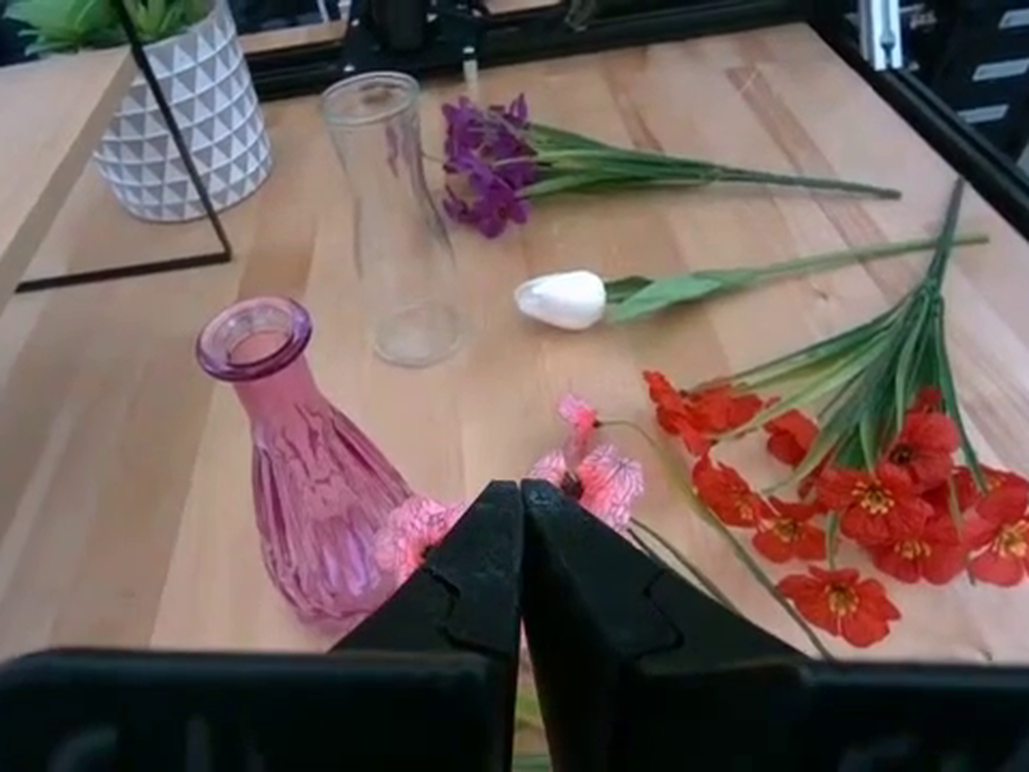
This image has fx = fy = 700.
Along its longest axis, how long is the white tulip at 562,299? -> around 4.8 cm
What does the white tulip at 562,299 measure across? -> around 2.9 cm
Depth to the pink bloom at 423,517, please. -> around 21.5 cm
